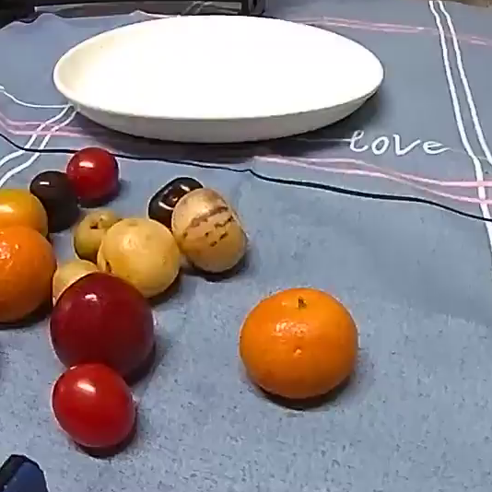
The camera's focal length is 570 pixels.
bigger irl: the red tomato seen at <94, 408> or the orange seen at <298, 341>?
The orange
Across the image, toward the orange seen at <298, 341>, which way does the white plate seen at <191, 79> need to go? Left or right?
Right
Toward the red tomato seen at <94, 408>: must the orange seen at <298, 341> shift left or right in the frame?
Left
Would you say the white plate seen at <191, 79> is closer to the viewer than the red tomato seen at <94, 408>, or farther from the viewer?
Farther
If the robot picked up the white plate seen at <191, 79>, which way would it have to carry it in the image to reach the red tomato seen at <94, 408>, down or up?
Down
